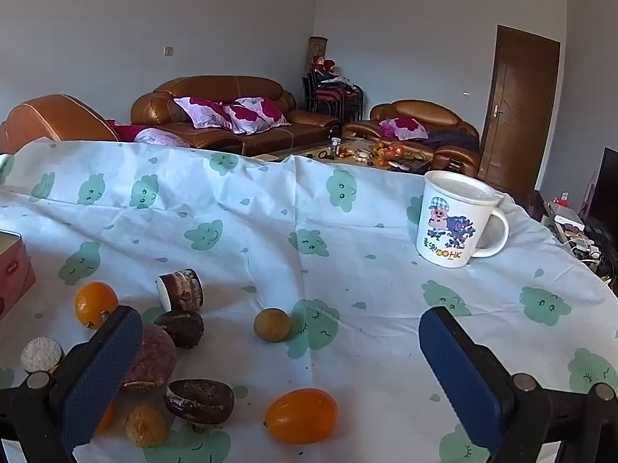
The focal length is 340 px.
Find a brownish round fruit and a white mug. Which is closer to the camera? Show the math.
Brownish round fruit: pixel (271, 324), depth: about 24.0 cm
White mug: pixel (458, 218), depth: about 33.7 cm
Compare the depths: 24.0 < 33.7
Answer: brownish round fruit
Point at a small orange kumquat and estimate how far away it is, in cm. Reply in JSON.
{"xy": [300, 416], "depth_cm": 15.7}
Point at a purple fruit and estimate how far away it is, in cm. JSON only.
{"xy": [152, 357], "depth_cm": 16.6}
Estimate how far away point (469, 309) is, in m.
0.289
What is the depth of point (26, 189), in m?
0.438
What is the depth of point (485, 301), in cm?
30.0
